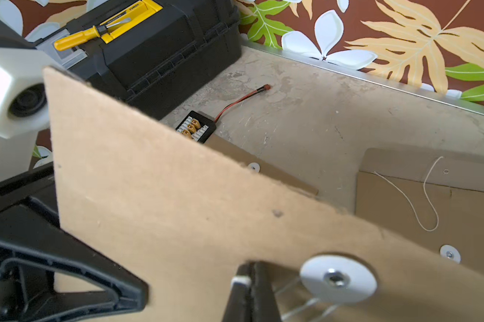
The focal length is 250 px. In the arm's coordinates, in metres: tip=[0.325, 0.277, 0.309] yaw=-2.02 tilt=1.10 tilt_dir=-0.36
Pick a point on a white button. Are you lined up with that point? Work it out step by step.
White button: at (339, 278)
Where the gripper would land if lowered straight down: (287, 316)
Offset right in the picture ≈ 0.032 m
Offset up in the picture ≈ -0.001 m
Picture right, in the arm's axes = (cos(yaw), sin(yaw)) = (cos(-2.02), sin(-2.02)) = (-0.434, -0.901)
Picture up, in the arm's axes = (-sin(yaw), cos(yaw)) = (0.901, -0.434)
Move = offset right × picture right + offset up × picture up = 0.032 × (-0.434, -0.901) + (-0.001) × (0.901, -0.434) = (-0.015, -0.028) m
Target = tip + move = (0.325, 0.277) + (-0.015, -0.028) = (0.310, 0.249) m
Distance to move = √((-0.015)² + (-0.028)²) = 0.032 m
Lined up (within 0.02 m)? 0.032 ≥ 0.02, so no
